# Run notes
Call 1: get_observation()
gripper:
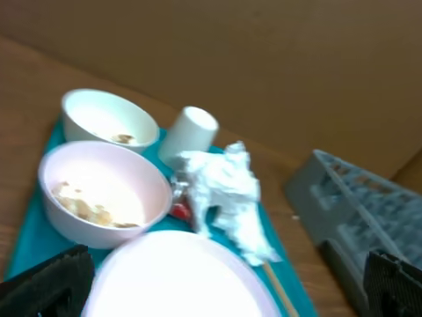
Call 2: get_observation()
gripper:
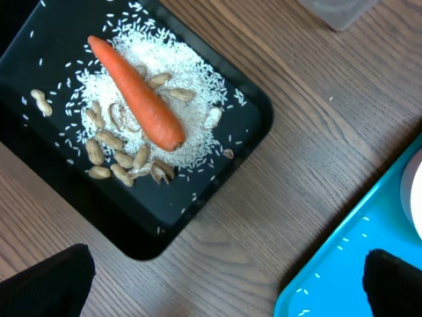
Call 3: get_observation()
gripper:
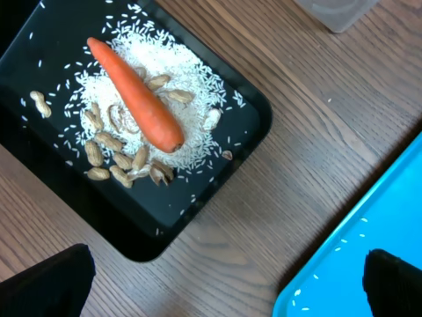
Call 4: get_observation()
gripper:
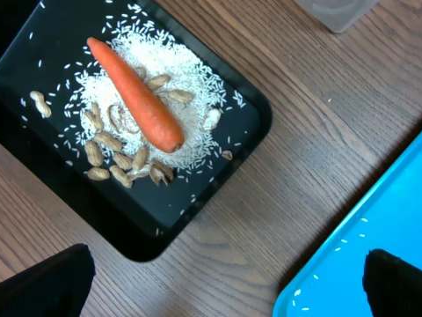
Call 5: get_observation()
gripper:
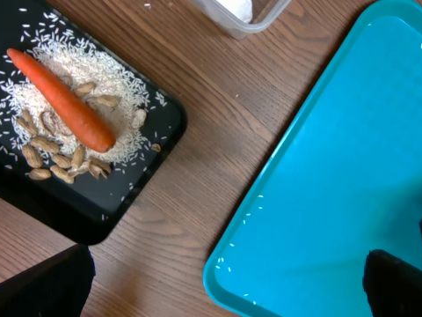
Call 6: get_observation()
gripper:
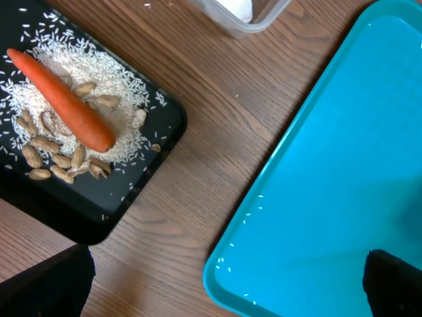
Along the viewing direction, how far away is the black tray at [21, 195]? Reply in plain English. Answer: I'd say 0.319 metres.
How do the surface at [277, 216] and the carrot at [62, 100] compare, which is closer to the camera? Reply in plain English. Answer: The carrot at [62, 100], by the look of it.
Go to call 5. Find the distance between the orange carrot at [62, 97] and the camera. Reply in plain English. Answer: Roughly 0.289 metres from the viewpoint.
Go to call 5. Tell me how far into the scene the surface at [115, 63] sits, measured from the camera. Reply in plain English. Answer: It's 0.303 metres away.
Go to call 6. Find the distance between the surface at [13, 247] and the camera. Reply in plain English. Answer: The depth is 0.352 metres.
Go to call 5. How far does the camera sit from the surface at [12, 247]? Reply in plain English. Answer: Its depth is about 0.352 metres.
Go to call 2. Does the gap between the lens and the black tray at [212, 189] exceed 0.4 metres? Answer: No
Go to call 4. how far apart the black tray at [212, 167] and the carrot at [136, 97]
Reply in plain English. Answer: Roughly 0.092 metres in a straight line.
